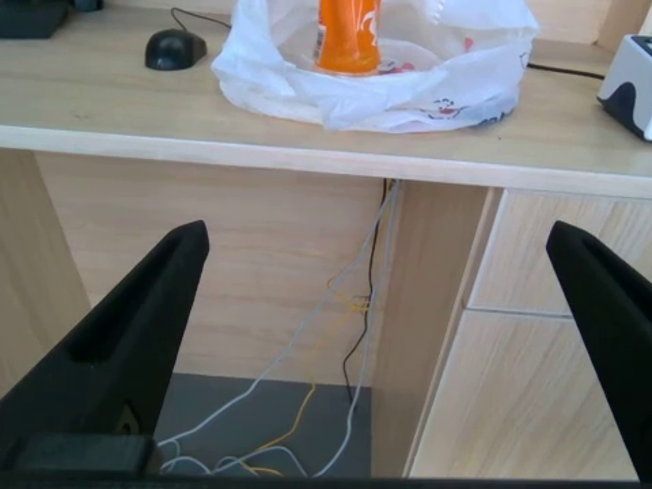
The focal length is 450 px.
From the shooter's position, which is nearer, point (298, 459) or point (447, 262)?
point (447, 262)

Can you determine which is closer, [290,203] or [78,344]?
[78,344]

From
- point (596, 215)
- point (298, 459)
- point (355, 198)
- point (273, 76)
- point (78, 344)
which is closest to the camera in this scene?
point (78, 344)

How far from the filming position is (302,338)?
1.117m

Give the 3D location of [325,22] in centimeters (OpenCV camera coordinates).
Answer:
(-0.1, -21.3, 42.8)

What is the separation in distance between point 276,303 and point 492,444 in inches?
24.38

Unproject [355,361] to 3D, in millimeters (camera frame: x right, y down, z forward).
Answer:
(74, 306, 1143)

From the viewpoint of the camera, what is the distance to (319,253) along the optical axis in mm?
951

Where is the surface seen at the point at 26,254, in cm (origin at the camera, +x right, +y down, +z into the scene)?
(-57.9, 2.0, 87.5)

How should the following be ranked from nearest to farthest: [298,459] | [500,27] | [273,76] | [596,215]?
[273,76], [596,215], [500,27], [298,459]

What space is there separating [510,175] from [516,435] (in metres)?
0.366

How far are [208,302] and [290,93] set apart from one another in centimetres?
84.8

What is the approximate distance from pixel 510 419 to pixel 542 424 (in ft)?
0.140

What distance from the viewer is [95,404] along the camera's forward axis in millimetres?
71

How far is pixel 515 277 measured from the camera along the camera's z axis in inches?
15.62

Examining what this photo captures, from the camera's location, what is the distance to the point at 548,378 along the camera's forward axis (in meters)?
0.475

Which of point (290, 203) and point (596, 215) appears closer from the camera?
point (596, 215)

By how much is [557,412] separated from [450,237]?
9.92 inches

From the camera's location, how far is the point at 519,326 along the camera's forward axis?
0.436 meters

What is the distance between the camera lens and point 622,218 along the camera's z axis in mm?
347

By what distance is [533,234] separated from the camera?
0.365 metres

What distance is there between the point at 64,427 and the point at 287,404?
115.9cm

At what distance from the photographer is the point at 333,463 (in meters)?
1.066
